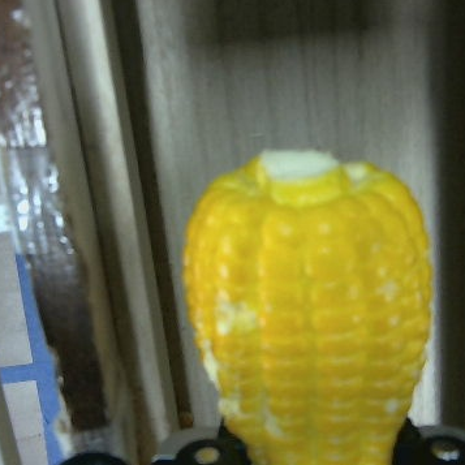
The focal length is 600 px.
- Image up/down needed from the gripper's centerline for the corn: Up
